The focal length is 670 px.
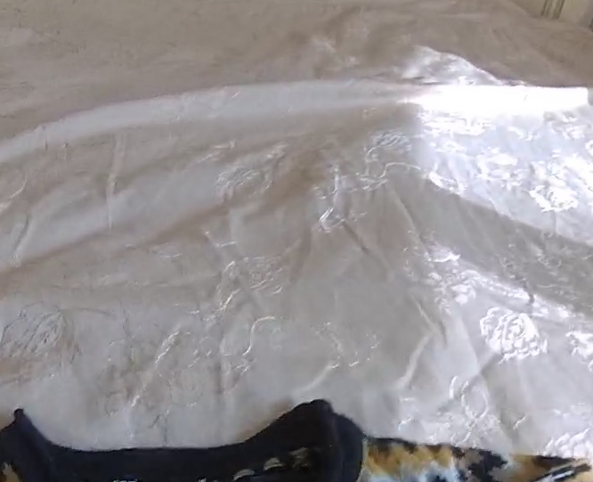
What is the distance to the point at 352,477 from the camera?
0.318 metres

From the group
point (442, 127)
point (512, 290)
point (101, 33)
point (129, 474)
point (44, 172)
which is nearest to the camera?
point (129, 474)

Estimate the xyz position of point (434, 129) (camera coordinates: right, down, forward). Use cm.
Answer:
(15.7, -13.4, 76.6)

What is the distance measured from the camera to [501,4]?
4.561ft

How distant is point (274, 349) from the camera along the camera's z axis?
39.9cm

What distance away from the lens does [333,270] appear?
47.9 cm

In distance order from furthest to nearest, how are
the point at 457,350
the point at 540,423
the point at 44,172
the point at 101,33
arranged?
the point at 101,33 → the point at 44,172 → the point at 457,350 → the point at 540,423

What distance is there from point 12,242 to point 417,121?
0.487 m

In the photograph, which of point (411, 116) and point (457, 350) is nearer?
point (457, 350)

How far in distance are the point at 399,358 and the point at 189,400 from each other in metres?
0.136

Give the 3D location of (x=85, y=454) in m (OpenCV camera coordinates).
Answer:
(-0.112, 0.103, 0.317)

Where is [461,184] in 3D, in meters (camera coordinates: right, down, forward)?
(0.163, -0.059, 0.652)

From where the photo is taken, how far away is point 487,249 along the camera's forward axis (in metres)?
0.542

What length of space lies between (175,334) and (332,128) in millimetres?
374

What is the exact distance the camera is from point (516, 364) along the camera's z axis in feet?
1.356

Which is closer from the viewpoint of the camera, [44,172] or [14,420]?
[14,420]

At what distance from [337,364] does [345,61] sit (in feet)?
2.273

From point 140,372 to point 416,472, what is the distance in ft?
0.537

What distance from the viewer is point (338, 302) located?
1.471 ft

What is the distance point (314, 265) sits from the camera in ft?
1.584

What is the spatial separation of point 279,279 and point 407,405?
0.443 ft

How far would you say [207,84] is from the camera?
2.624 feet

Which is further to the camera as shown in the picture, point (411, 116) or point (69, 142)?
point (411, 116)
